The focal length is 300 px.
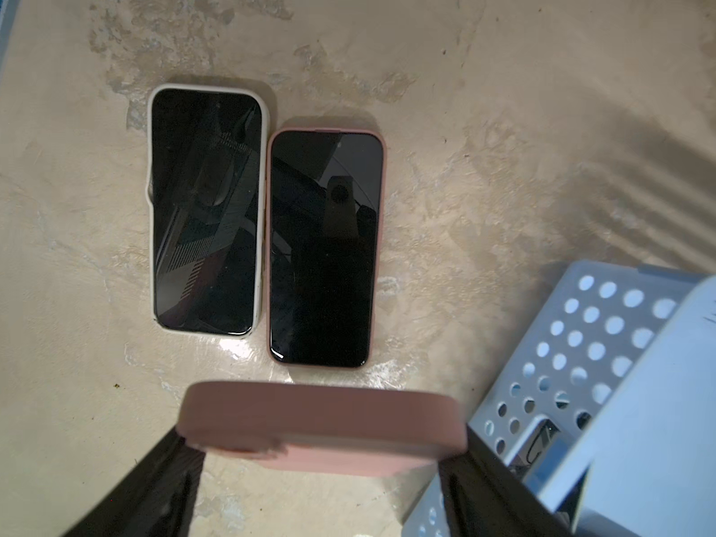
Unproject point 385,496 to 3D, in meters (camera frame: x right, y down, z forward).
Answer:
(0.020, 0.167, 0.243)

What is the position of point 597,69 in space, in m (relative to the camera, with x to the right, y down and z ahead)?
(0.138, -0.109, 0.190)

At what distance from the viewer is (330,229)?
189 millimetres

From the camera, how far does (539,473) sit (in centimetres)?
15.6

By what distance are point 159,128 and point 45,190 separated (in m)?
0.090

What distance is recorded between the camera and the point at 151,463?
68 millimetres

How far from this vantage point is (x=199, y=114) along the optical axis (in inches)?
6.77

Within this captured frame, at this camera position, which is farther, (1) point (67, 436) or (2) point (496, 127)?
(1) point (67, 436)

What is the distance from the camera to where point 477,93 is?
187 millimetres

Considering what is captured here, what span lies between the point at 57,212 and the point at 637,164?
0.374 metres

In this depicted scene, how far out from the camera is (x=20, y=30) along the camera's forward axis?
156mm

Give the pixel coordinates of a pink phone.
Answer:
(322, 417)

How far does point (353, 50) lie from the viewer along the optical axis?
0.175 metres

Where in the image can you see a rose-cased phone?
[324, 247]

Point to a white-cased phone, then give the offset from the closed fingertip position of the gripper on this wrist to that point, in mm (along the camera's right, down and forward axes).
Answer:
(206, 210), offset (-87, -83, 87)

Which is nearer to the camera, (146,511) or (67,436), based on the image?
(146,511)

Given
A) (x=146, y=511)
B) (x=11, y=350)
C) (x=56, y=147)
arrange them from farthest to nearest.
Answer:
1. (x=11, y=350)
2. (x=56, y=147)
3. (x=146, y=511)

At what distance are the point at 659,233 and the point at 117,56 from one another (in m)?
0.355

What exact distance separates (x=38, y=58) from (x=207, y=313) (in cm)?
18.0

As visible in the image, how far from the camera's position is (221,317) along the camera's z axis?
197mm
